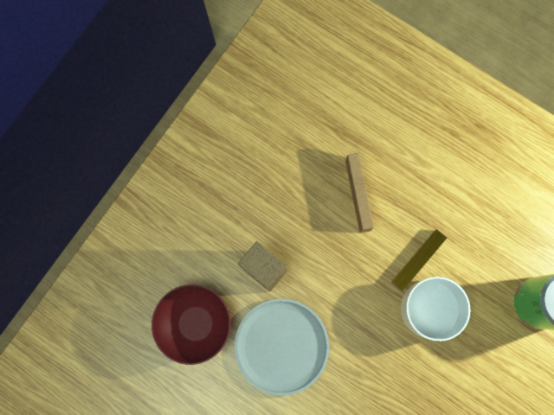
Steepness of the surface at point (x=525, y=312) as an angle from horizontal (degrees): 90 deg
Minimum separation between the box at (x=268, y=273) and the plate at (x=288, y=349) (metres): 0.01 meters
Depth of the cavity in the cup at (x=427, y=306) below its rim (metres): 0.05 meters
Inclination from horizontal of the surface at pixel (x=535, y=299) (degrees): 90 deg
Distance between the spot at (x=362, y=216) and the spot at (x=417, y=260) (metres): 0.10 meters
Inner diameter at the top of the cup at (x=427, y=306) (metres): 0.08 meters
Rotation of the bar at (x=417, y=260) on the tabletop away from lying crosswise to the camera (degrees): 49 deg
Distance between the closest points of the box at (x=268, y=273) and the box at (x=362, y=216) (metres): 0.12 meters
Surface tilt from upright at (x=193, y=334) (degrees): 90 deg
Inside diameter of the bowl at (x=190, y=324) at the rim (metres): 0.10 meters
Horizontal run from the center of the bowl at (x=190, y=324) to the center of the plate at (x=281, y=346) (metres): 0.13 meters
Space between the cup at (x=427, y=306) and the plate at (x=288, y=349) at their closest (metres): 0.11 meters
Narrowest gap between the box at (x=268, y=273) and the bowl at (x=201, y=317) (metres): 0.05 meters
